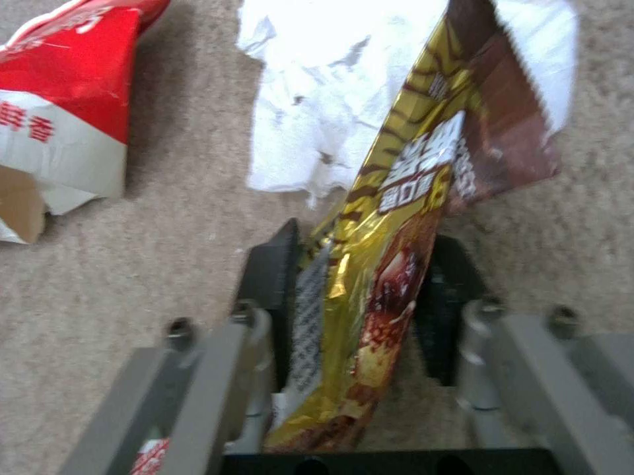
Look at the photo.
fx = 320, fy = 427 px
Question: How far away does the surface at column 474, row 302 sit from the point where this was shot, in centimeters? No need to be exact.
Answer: 9 centimeters, roughly.

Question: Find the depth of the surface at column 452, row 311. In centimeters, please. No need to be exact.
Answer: It's 9 centimeters away.

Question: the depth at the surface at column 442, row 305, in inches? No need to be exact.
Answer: Estimated at 4 inches.

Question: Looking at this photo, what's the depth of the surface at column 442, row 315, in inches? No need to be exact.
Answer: 4 inches or so.

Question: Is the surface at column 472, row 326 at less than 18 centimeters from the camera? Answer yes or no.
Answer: yes

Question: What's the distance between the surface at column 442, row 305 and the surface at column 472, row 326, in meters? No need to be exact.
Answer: 0.01 meters

